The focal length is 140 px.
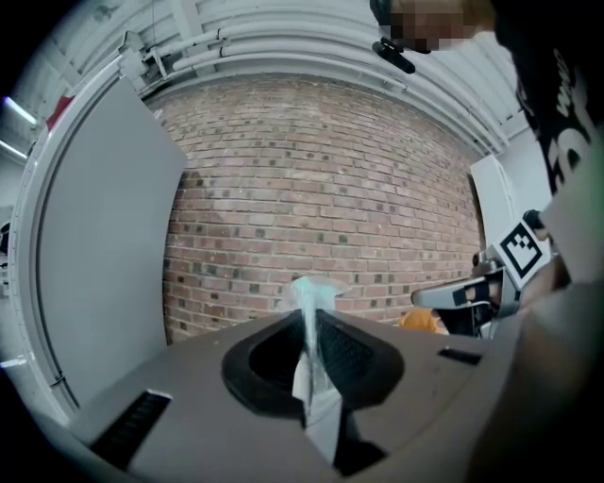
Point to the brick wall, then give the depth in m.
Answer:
(311, 189), 0.629 m

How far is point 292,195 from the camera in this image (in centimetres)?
61.6

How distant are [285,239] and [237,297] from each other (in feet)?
1.06

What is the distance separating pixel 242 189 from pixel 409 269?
911 mm

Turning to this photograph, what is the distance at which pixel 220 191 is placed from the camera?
0.59 metres

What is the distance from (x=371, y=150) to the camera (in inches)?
27.38

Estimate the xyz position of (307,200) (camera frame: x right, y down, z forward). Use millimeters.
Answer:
(13, -183, 620)

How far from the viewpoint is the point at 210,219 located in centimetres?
57.0

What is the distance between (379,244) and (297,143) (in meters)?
0.66

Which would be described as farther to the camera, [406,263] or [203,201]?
[406,263]

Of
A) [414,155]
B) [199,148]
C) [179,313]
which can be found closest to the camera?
[179,313]

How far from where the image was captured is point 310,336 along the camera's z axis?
0.306 feet

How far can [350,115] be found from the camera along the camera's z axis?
2.371ft

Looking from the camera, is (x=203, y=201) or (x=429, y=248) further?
(x=429, y=248)

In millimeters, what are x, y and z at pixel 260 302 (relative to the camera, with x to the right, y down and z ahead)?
(-184, 254, 551)

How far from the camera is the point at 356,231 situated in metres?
0.62

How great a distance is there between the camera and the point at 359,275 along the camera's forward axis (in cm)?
60.3

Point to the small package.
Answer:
(309, 294)

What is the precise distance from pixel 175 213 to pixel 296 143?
0.71m
